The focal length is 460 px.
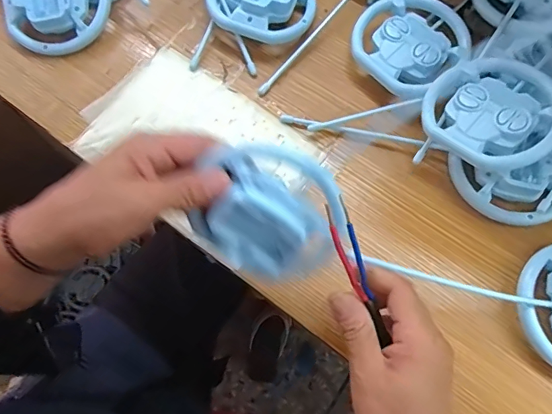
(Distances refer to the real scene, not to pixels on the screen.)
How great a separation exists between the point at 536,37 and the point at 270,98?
0.24 meters

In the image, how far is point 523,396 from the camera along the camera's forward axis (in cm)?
35.3

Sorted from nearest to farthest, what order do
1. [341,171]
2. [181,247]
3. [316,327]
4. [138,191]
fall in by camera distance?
[138,191] < [316,327] < [341,171] < [181,247]

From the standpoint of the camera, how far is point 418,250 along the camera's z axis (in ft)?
1.27

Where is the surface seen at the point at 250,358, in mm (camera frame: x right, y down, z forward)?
(-57, 343, 1050)

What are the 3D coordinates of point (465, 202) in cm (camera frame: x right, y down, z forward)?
(16.1, -0.4, 40.1)

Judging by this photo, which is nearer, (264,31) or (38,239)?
(38,239)

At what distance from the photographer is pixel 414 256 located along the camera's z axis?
385 mm

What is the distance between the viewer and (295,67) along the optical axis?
455 mm

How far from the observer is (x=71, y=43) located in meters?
0.44

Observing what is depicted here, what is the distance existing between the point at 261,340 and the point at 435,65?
0.78 m

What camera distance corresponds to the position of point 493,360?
14.30 inches

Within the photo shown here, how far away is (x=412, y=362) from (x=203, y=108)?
277mm

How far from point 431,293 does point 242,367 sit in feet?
2.50

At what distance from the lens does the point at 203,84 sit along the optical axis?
0.43 m

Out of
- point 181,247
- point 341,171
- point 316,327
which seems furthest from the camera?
point 181,247

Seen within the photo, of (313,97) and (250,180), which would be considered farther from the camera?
(313,97)

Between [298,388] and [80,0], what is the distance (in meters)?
0.88

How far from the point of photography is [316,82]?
0.45 meters

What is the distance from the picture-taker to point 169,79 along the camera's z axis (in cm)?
43.3

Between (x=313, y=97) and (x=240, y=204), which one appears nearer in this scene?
(x=240, y=204)

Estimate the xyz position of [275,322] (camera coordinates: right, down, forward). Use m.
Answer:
(-0.002, 0.261, 1.050)

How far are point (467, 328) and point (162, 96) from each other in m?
0.33
